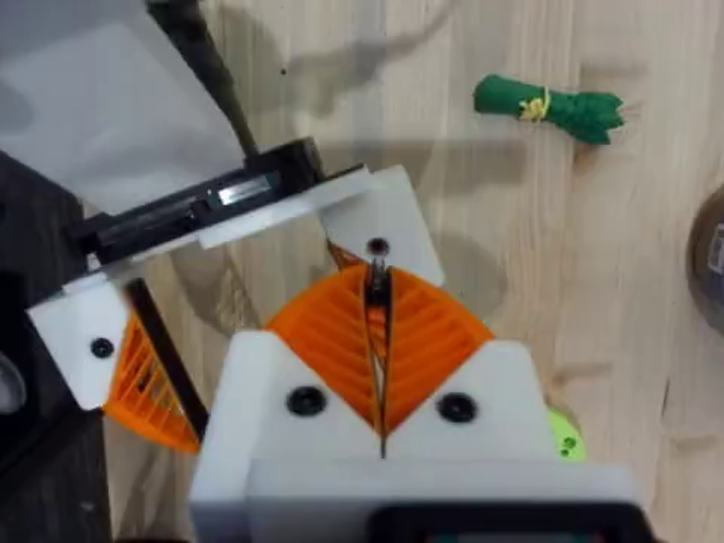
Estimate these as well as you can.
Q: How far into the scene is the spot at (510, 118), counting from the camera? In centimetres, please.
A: Maybe 38.8 cm.
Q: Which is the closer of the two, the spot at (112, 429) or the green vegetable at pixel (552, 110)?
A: The green vegetable at pixel (552, 110) is nearer.
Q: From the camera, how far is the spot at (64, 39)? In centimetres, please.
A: 13.4 cm or so.
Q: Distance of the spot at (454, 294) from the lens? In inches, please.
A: 16.4 in from the camera.
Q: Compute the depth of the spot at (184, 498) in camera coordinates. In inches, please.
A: Looks like 18.7 in.
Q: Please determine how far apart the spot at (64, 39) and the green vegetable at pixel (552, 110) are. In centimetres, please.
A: It comes to 31.7 cm.
